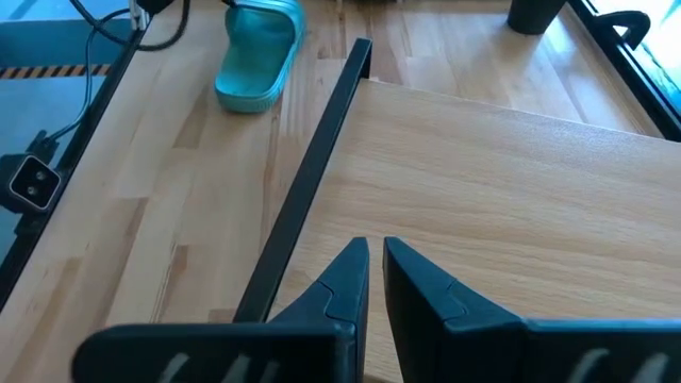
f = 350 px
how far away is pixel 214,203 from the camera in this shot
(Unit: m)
0.371m

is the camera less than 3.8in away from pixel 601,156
Nope

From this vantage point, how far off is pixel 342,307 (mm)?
64mm

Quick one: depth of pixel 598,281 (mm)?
184mm

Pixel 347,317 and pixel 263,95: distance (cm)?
41.7cm

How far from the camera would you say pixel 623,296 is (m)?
0.181m

